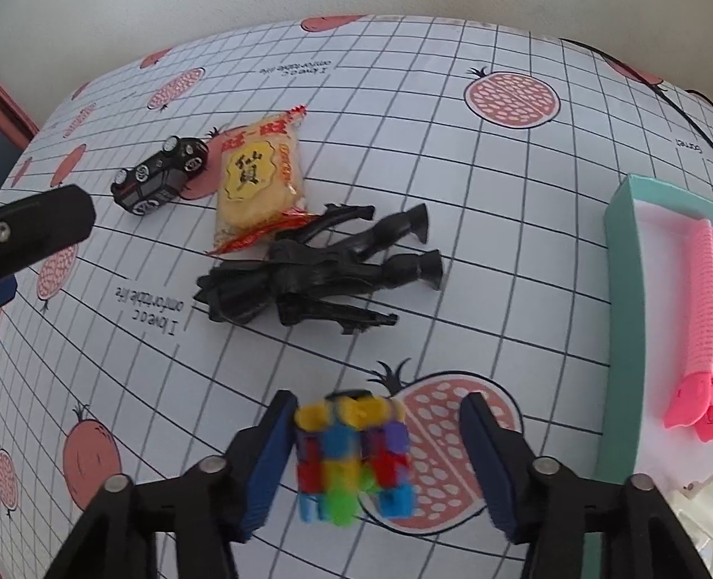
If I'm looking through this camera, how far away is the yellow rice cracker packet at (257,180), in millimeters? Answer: roughly 159 millimeters
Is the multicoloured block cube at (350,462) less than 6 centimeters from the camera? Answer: no
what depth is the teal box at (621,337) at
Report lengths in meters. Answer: roughly 0.111 meters
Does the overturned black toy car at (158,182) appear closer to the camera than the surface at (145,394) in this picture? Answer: no
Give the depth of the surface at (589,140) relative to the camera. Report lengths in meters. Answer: roughly 0.165 meters
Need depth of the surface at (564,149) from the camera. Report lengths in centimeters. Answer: roughly 16.5 centimeters
